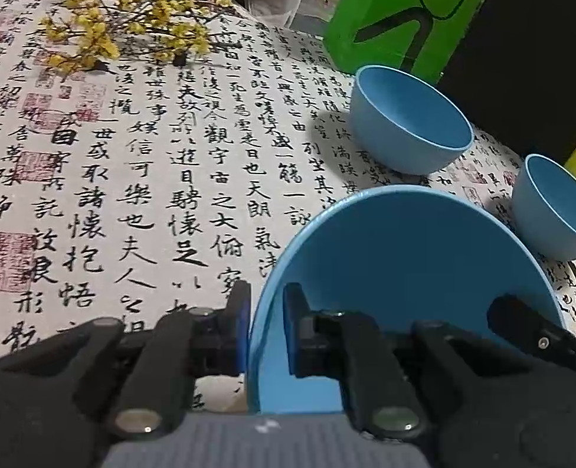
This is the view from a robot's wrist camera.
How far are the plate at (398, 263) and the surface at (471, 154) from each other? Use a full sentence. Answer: The 3D distance between the plate at (398, 263) and the surface at (471, 154) comes to 47.0 cm.
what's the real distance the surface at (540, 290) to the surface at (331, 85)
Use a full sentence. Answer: The surface at (540, 290) and the surface at (331, 85) sit about 47.0 cm from each other.
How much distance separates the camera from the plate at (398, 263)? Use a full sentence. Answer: From the viewpoint of this photo, the plate at (398, 263) is 20.4 cm away.
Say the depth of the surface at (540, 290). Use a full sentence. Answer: The estimated depth of the surface at (540, 290) from the camera is 17.9 cm.
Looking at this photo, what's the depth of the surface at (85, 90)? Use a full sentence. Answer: The surface at (85, 90) appears at a camera distance of 40.4 cm.
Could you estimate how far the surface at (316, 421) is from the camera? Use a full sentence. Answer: The z-distance from the camera to the surface at (316, 421) is 6.4 cm.
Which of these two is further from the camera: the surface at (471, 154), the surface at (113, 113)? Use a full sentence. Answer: Comparing the surface at (113, 113) and the surface at (471, 154), the more distant object is the surface at (471, 154).
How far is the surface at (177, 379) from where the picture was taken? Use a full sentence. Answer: In camera coordinates, the surface at (177, 379) has a depth of 7.4 cm.
